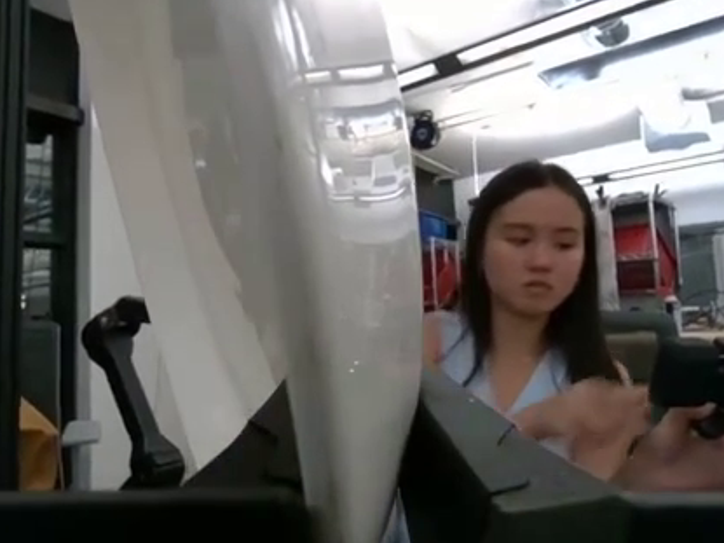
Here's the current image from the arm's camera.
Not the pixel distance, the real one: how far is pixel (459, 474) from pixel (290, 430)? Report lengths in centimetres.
Approximately 2.1 centimetres
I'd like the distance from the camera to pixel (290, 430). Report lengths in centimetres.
Approximately 7.0 centimetres
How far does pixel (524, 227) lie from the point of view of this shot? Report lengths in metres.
Approximately 0.825 metres
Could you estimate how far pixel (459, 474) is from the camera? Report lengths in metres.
Approximately 0.068 metres
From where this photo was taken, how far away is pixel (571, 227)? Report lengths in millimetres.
Approximately 821 millimetres
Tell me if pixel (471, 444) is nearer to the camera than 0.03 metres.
No
